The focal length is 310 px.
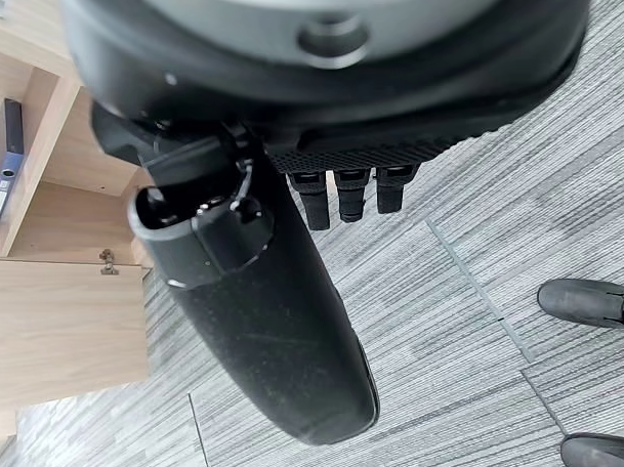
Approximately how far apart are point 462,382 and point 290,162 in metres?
0.617

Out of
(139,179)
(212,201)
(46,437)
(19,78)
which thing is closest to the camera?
(212,201)

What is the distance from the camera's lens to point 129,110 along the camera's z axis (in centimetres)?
5.4

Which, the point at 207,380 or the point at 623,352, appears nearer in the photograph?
the point at 623,352

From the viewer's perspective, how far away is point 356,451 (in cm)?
65.7

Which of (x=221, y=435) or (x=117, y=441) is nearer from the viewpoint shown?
(x=221, y=435)

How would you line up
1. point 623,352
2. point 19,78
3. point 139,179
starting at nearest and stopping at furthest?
point 623,352 < point 19,78 < point 139,179

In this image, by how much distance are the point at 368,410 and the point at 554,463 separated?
1.976 ft

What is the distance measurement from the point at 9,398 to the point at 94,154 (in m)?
0.750

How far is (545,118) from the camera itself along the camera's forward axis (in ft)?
1.708

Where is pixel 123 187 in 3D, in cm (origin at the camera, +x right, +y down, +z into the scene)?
(-72.6, -17.5, 122.6)

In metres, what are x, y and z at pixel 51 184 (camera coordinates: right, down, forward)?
(-0.860, -0.160, 1.055)

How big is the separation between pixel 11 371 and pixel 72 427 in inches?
38.42

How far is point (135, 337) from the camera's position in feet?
3.548

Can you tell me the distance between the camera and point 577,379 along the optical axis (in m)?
0.463

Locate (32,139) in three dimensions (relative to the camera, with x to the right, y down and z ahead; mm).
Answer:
(-672, -225, 769)

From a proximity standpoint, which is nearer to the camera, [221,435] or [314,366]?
[314,366]

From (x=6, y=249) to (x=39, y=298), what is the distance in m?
0.159

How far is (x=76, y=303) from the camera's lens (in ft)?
3.216

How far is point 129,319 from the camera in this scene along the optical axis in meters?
1.087

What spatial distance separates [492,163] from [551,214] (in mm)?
128

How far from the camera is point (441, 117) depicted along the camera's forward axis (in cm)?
6.2

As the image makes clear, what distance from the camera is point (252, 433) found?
82.9 centimetres
